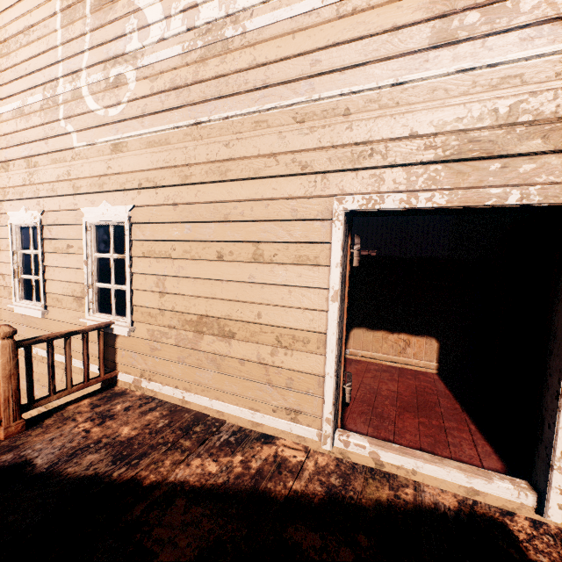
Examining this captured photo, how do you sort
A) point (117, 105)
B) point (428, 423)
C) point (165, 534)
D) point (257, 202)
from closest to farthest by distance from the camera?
point (165, 534) < point (257, 202) < point (428, 423) < point (117, 105)

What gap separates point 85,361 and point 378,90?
14.3 feet

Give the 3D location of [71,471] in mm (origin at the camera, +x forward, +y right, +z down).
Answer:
(2424, -1807, 1640)

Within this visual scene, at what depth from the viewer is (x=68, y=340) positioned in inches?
132

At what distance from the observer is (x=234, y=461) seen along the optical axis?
261 cm

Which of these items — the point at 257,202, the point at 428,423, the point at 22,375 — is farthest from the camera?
the point at 22,375

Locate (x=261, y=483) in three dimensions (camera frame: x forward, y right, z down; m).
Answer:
(2.36, -0.17, 1.70)

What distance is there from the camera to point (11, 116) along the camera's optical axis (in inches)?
179

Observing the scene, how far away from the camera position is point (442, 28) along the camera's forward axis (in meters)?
2.13

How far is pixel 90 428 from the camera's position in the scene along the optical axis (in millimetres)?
3012

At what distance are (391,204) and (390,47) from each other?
1.28 m

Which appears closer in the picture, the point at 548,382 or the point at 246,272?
the point at 548,382

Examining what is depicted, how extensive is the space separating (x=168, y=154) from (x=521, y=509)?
4661mm

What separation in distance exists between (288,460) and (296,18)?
161 inches

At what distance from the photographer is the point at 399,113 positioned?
229 centimetres

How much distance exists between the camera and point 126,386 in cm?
390

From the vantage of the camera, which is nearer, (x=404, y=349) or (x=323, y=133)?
(x=323, y=133)

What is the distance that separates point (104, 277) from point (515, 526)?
20.6 feet

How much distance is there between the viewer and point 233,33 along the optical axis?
9.30ft

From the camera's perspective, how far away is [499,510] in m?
2.18

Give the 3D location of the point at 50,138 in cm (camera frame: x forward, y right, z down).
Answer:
(421, -345, -214)

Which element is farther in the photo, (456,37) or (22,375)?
(22,375)

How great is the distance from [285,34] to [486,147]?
6.74ft
